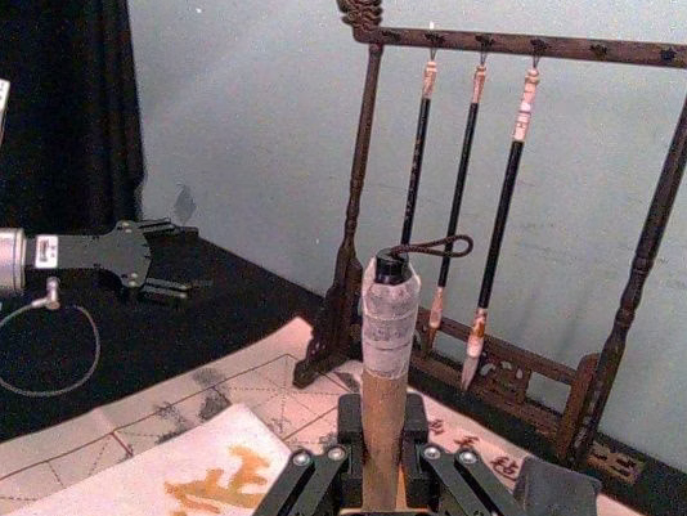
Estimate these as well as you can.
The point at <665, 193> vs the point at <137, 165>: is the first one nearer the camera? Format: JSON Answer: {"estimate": true}
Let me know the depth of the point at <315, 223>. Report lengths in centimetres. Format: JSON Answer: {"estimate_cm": 71.5}
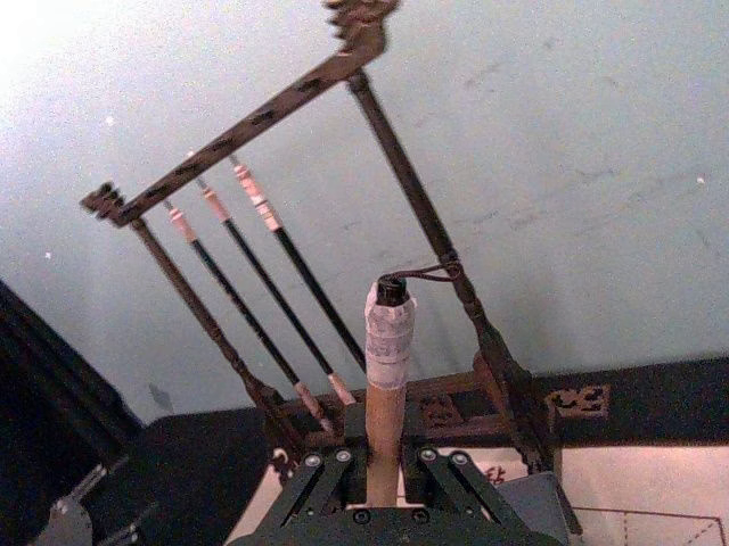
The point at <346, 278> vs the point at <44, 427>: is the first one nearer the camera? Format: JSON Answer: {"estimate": true}
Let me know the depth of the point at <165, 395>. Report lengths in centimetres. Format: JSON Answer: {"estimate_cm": 86.7}
